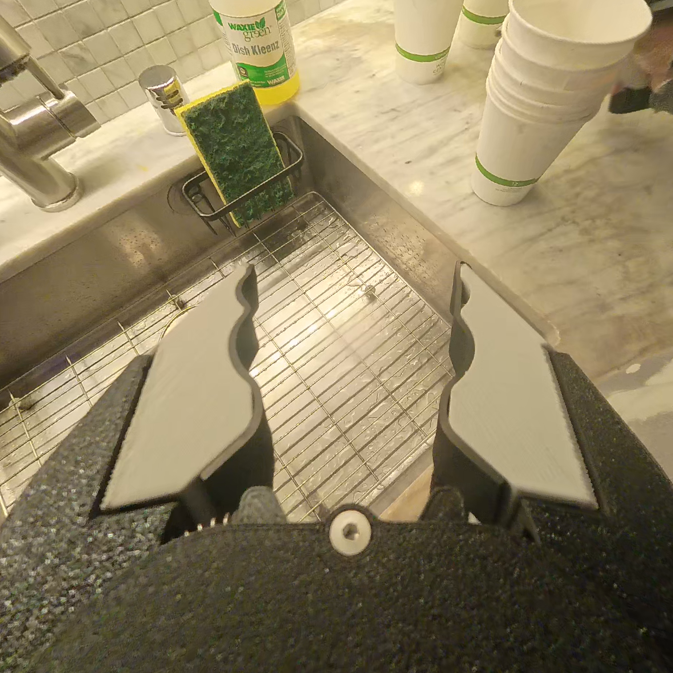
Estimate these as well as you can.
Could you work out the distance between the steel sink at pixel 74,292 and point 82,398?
14.5 centimetres
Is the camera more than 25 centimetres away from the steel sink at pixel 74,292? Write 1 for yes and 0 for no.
1
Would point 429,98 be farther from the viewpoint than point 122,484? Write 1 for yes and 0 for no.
1
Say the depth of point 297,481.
46.1 centimetres
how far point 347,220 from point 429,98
20.9 centimetres
